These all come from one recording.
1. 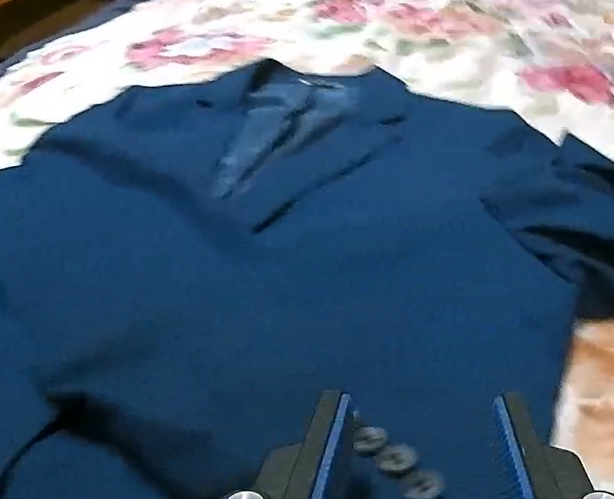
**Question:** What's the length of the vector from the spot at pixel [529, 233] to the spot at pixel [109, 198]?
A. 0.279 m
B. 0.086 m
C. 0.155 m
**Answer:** A.

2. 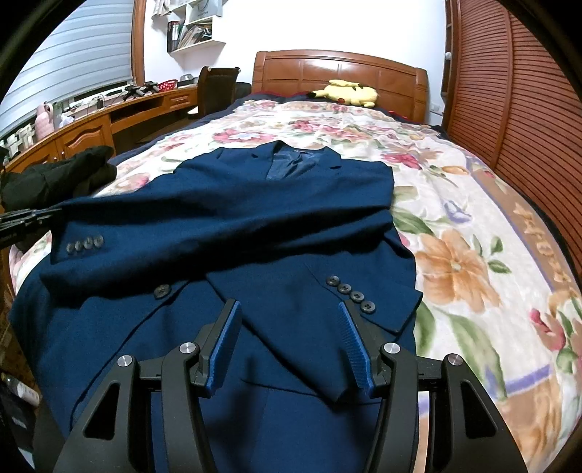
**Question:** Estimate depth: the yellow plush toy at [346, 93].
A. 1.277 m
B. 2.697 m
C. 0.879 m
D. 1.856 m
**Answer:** A.

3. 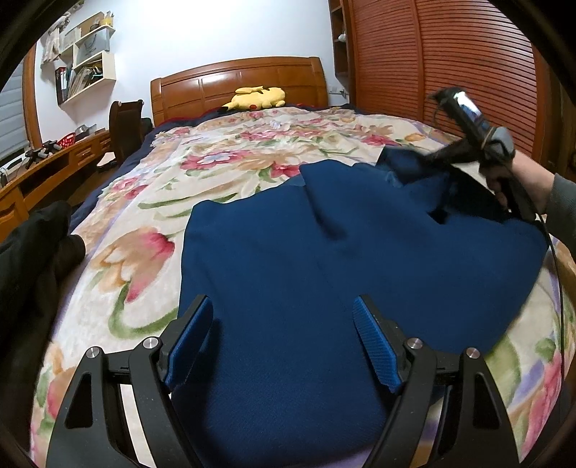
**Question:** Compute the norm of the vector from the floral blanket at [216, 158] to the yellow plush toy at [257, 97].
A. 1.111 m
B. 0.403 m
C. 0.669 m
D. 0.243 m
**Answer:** A.

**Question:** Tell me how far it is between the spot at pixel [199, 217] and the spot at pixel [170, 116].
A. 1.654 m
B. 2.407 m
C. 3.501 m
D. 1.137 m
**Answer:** A.

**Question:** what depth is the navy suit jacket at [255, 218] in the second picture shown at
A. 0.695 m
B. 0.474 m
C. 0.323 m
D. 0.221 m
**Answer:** D.

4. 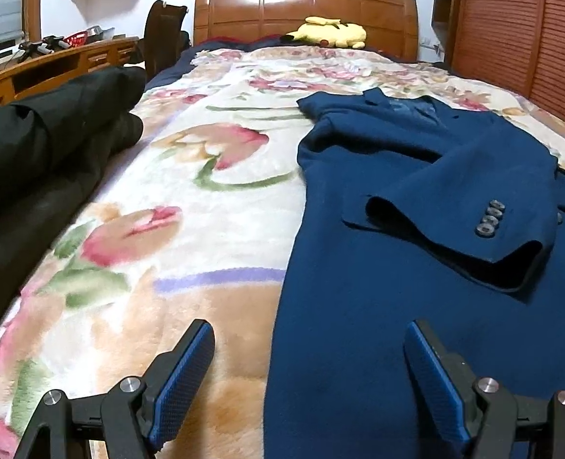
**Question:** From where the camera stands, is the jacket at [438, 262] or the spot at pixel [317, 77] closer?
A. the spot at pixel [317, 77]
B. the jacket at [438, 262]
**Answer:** B.

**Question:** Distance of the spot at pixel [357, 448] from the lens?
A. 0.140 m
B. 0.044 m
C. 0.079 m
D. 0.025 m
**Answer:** C.

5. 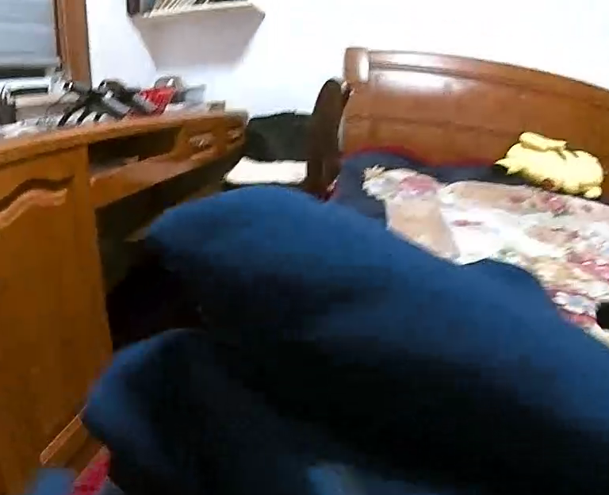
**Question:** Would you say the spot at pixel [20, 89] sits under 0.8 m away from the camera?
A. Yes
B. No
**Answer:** B.

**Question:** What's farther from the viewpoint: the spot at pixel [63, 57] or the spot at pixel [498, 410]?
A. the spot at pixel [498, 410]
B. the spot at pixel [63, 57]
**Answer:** B.

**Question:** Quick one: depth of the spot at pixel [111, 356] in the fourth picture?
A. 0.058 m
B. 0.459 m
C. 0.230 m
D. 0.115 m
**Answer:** D.

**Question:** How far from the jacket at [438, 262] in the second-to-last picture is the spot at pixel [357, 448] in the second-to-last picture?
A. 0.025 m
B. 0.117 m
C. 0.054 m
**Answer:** B.

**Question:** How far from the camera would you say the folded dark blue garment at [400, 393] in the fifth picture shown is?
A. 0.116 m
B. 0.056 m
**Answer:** A.

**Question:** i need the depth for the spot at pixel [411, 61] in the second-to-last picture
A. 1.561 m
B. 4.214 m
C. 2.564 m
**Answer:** A.

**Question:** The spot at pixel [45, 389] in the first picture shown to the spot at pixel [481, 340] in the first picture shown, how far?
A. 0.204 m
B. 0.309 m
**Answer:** A.

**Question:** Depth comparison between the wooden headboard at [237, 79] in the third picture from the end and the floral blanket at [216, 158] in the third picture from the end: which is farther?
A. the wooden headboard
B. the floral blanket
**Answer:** A.

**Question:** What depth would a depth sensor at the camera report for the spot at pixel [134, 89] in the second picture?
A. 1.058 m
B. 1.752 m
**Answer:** A.

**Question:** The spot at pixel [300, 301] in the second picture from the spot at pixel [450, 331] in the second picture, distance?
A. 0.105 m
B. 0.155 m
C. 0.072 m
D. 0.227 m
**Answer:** B.

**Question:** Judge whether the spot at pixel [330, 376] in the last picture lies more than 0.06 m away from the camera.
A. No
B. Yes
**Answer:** B.

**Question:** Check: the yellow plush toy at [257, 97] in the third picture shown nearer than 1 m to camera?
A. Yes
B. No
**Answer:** B.

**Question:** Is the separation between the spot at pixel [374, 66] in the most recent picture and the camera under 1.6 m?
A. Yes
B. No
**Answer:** B.

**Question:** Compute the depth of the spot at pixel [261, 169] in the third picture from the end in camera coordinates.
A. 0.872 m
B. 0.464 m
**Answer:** B.

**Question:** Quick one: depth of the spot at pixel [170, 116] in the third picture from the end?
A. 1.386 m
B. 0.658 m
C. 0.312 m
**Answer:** A.

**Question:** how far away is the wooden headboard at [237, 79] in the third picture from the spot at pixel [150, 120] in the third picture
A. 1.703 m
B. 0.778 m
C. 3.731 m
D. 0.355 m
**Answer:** B.

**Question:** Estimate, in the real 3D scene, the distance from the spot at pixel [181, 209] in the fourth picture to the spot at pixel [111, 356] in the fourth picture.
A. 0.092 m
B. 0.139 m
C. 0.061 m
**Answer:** B.

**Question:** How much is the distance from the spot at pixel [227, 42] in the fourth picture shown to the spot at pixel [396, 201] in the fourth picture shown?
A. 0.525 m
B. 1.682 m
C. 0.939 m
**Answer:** B.

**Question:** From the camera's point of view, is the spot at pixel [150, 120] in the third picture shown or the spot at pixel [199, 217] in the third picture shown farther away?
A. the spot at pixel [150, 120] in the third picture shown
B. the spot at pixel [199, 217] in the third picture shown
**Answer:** A.

